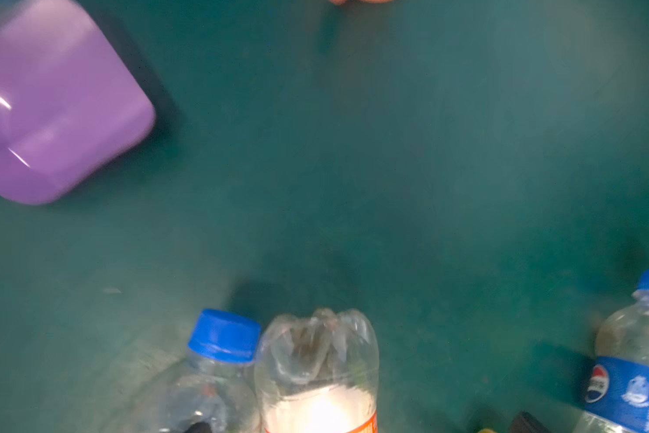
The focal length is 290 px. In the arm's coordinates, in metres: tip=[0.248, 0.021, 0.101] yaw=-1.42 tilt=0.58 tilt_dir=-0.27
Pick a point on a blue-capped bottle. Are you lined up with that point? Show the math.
Blue-capped bottle: pixel (199, 391)
Where the gripper would land: (329, 382)
Error right in the picture: about -0.057 m
Error up in the picture: about -0.002 m
Picture right, in the arm's axes = (cos(yaw), sin(yaw)) = (cos(-1.42), sin(-1.42)) = (0.150, -0.989)
Picture up, in the arm's axes = (-sin(yaw), cos(yaw)) = (0.989, 0.150)
Move = error right * picture right + error up * picture up = -0.057 * (0.150, -0.989) + (-0.002) * (0.989, 0.150) = (-0.011, 0.056) m
Target = tip + move = (0.248, 0.021) + (-0.011, 0.056) = (0.237, 0.077) m
Length of the move = sqrt((-0.011)^2 + 0.056^2) = 0.057 m
Lined up (within 0.02 m)? 0.057 >= 0.02, so no
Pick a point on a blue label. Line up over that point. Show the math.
Blue label: pixel (639, 396)
Where the gripper would land: (329, 382)
Error right in the picture: about 0.207 m
Error up in the picture: about -0.028 m
Picture right, in the arm's axes = (cos(yaw), sin(yaw)) = (cos(-1.42), sin(-1.42)) = (0.150, -0.989)
Picture up, in the arm's axes = (-sin(yaw), cos(yaw)) = (0.989, 0.150)
Move = error right * picture right + error up * picture up = 0.207 * (0.150, -0.989) + (-0.028) * (0.989, 0.150) = (0.003, -0.209) m
Target = tip + move = (0.248, 0.021) + (0.003, -0.209) = (0.251, -0.188) m
Length of the move = sqrt(0.003^2 + (-0.209)^2) = 0.209 m
Lined up before moving (within 0.02 m)? 0.209 >= 0.02, so no
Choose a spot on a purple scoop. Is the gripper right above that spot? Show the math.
Purple scoop: pixel (48, 107)
Where the gripper would land: (329, 382)
Error right in the picture: about -0.131 m
Error up in the picture: about 0.122 m
Picture right, in the arm's axes = (cos(yaw), sin(yaw)) = (cos(-1.42), sin(-1.42)) = (0.150, -0.989)
Picture up, in the arm's axes = (-sin(yaw), cos(yaw)) = (0.989, 0.150)
Move = error right * picture right + error up * picture up = -0.131 * (0.150, -0.989) + 0.122 * (0.989, 0.150) = (0.101, 0.148) m
Target = tip + move = (0.248, 0.021) + (0.101, 0.148) = (0.349, 0.169) m
Length of the move = sqrt(0.101^2 + 0.148^2) = 0.179 m
Lined up (within 0.02 m)? 0.179 >= 0.02, so no
